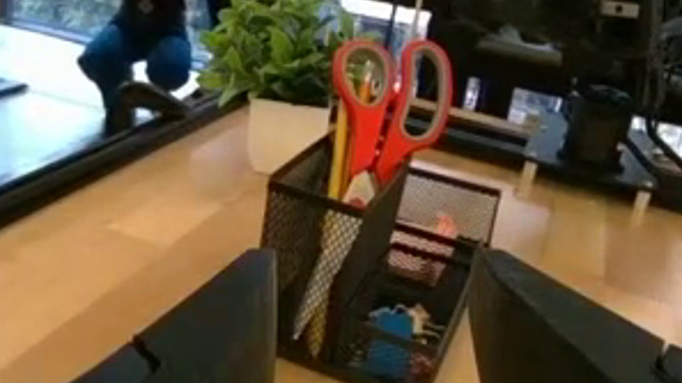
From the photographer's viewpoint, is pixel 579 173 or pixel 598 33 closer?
pixel 598 33

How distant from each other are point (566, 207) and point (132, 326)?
41.9cm

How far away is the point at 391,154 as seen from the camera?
1.479 ft

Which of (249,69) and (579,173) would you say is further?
(579,173)

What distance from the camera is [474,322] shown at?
0.348 ft

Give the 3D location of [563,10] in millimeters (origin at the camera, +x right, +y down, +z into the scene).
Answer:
(168, -138, 564)

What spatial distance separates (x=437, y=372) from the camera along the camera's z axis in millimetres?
408

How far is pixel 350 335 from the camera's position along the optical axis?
41.2cm

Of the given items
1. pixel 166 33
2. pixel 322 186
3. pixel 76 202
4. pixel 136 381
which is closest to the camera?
pixel 136 381

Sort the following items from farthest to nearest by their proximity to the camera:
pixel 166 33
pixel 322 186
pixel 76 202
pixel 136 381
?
1. pixel 166 33
2. pixel 76 202
3. pixel 322 186
4. pixel 136 381

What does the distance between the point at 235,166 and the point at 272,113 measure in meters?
0.066

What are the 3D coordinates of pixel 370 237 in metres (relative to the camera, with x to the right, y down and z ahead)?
(0.016, 0.025, 0.420)

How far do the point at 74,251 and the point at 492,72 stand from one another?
2.490 feet

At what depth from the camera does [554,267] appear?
1.853ft

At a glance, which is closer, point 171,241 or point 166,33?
point 171,241

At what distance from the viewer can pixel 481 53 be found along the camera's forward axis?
42.36 inches

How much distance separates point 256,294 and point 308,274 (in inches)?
12.24

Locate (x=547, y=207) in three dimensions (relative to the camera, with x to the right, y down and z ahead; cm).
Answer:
(18.2, 1.4, 67.0)

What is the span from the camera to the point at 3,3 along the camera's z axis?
405.6 cm

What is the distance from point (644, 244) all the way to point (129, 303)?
1.409ft

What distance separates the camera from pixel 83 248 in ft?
1.559

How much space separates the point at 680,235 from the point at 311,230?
1.367 feet

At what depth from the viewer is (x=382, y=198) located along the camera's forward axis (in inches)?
16.24
